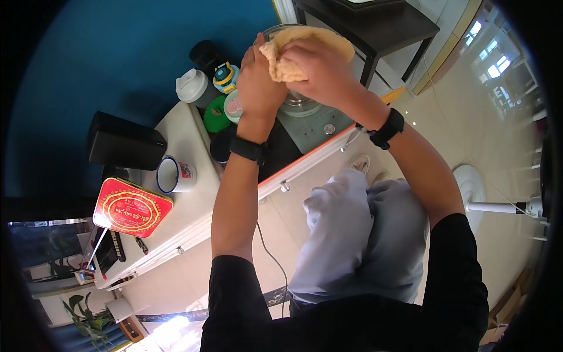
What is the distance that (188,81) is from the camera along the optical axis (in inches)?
13.74

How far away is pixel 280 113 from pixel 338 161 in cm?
41.8

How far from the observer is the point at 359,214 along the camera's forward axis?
0.894 feet

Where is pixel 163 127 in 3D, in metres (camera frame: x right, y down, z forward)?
(-0.331, -0.145, 0.428)

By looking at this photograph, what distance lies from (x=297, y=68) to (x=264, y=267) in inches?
33.86

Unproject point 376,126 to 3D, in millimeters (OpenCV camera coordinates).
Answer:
(132, -69, 213)

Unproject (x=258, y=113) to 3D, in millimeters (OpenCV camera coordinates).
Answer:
(-29, -95, 253)

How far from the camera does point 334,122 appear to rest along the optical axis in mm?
418

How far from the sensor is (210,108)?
44.1 centimetres

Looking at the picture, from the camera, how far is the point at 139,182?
43.4cm

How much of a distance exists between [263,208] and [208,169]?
496mm

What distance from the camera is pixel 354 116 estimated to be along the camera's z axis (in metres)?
0.225

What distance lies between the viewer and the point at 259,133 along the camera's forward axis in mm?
257

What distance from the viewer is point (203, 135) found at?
413mm

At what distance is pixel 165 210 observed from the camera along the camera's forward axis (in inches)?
15.35
